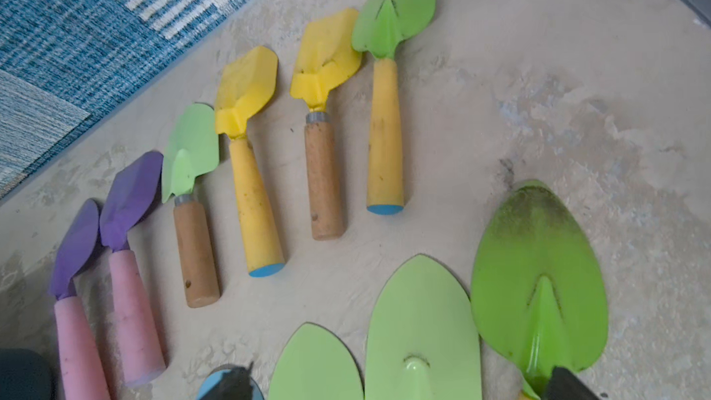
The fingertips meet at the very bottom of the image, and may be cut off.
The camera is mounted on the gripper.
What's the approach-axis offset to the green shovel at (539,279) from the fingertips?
It's 7.8cm.

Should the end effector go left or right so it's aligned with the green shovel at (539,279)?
Right, no doubt.

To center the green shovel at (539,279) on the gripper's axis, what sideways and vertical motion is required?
It's 7.2cm to the right and 2.3cm down in the gripper's frame.

